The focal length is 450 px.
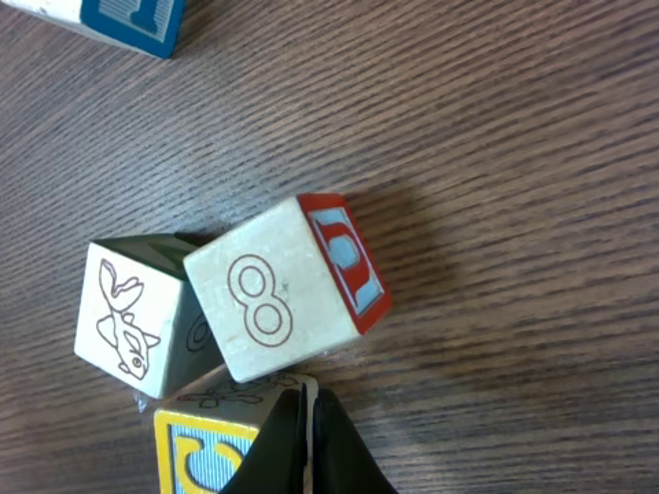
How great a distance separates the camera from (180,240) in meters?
0.12

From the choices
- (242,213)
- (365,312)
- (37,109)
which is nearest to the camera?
(365,312)

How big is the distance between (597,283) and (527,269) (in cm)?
1.3

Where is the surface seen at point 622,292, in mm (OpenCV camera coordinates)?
(59, 9, 92)

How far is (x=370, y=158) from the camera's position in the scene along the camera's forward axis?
0.353 feet

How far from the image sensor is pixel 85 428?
0.500ft

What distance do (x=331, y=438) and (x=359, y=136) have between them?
6.9cm

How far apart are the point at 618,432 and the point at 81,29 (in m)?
0.15

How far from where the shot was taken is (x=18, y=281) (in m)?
0.16

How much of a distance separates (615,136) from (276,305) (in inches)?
2.94

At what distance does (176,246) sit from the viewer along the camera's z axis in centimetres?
11.7

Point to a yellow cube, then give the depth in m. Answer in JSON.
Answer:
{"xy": [203, 453], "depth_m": 0.097}

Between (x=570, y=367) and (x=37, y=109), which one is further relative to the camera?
(x=37, y=109)

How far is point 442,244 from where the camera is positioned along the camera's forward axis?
104 mm

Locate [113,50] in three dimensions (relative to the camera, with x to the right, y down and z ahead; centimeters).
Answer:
(-6.6, -6.0, 13.1)

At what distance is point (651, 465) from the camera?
0.308ft

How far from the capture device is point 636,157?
90 mm
